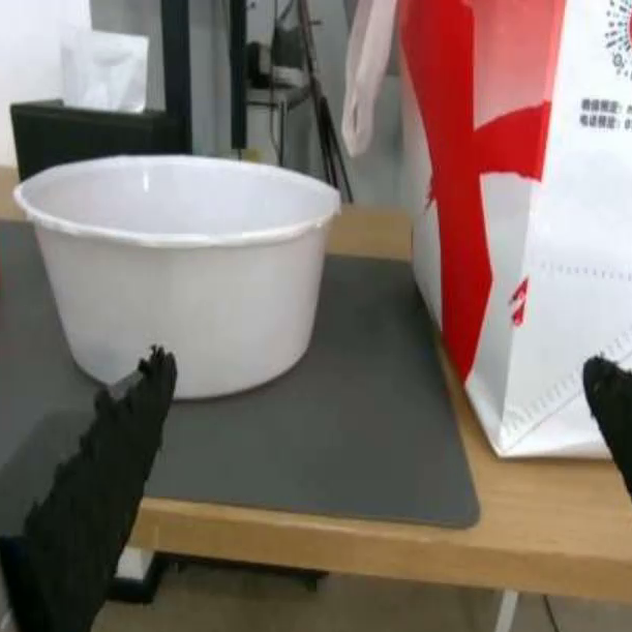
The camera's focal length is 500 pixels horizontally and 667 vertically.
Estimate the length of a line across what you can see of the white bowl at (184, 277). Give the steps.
True size ≈ 18.1 cm
Edges: (49, 277), (320, 277)
Apparent size = 320 − 49 = 271 px
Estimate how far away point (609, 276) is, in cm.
27.4
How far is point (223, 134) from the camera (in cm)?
148.5
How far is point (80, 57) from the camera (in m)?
0.74
